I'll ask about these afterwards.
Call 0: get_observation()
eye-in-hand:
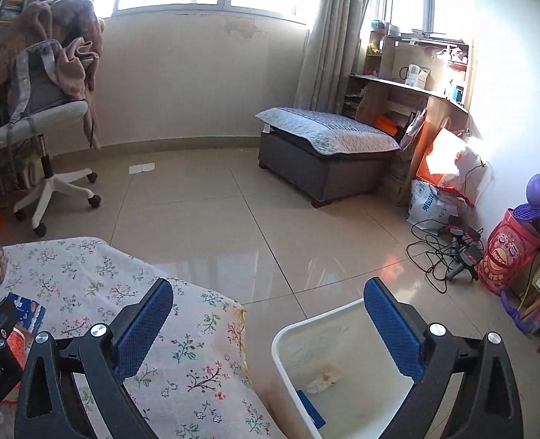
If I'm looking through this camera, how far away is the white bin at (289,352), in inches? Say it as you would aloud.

Thirteen inches.

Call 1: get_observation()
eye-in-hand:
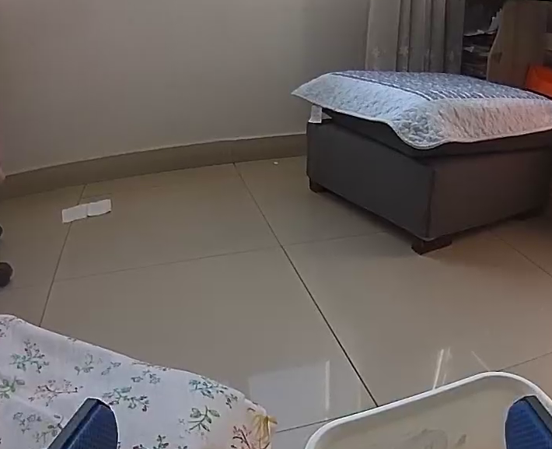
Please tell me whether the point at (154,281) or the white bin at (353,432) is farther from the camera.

The point at (154,281).

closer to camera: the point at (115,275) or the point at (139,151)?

The point at (115,275).

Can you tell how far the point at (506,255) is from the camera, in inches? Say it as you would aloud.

Forty-four inches.

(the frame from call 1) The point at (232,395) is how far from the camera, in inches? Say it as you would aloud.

Sixteen inches.

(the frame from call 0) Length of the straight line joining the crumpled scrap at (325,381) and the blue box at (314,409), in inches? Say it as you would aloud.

Three inches.

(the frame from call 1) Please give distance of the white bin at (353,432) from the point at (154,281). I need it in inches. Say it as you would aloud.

Thirty-two inches.

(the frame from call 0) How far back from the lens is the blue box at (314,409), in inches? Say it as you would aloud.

Fourteen inches.

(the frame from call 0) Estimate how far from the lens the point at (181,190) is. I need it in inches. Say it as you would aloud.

Forty-three inches.

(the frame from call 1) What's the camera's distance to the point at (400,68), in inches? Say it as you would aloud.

Sixty-three inches.

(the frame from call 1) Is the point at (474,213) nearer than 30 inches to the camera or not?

No.

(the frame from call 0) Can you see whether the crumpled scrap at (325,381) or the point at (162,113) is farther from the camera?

The point at (162,113).

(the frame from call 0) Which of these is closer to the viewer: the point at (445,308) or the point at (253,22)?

The point at (445,308).

